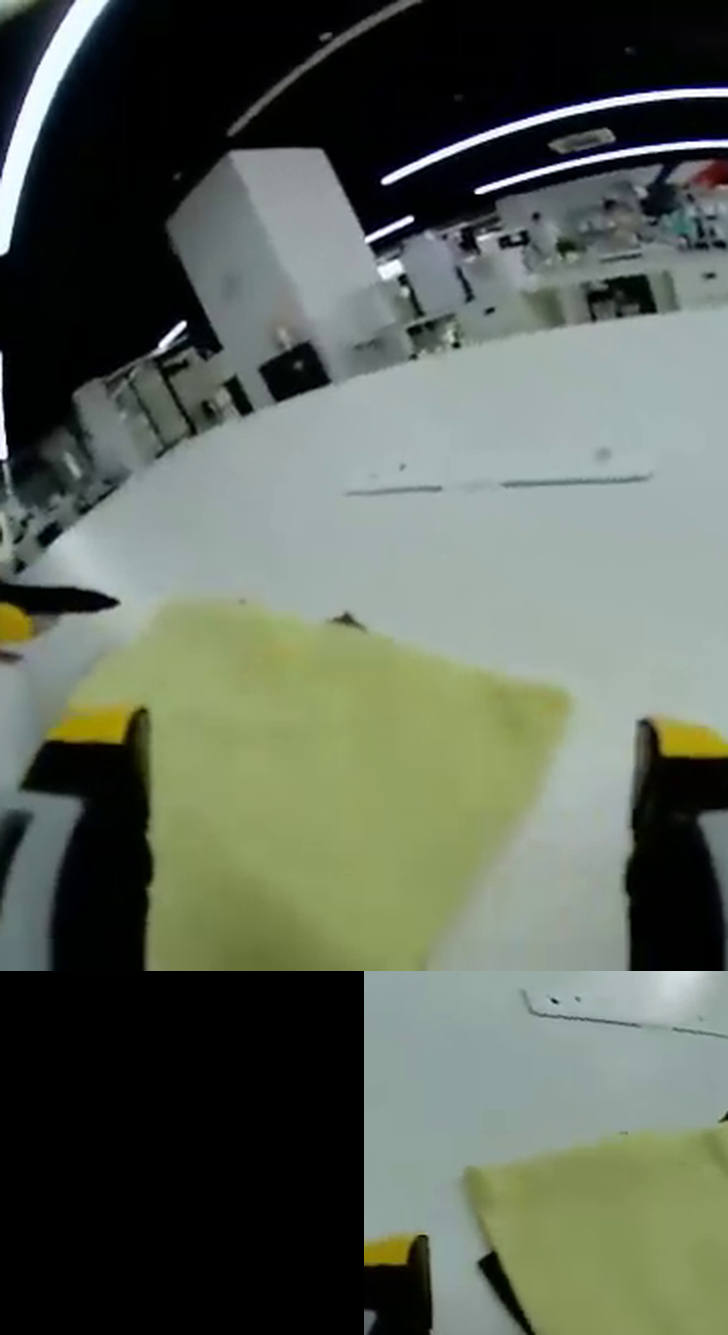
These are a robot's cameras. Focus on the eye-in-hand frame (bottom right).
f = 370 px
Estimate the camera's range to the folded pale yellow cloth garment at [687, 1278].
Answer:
18.4cm.
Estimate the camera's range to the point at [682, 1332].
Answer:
16.1cm.
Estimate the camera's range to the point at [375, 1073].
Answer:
23.0cm.
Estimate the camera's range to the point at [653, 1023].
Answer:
39.4cm.
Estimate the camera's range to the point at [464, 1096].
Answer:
24.1cm.
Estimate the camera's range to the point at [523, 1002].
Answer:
34.6cm.
